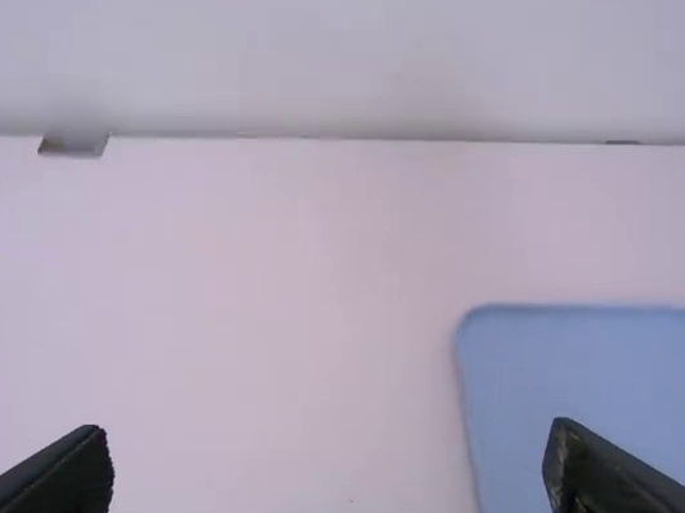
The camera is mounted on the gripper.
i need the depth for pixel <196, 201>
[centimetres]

46.5 centimetres

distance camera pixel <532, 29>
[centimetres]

46.4 centimetres

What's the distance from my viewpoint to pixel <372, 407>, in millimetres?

360 millimetres

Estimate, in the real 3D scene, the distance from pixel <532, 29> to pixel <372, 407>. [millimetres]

360 millimetres

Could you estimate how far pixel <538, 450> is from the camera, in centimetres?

34.9 centimetres

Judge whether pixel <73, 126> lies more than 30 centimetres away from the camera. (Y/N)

Y

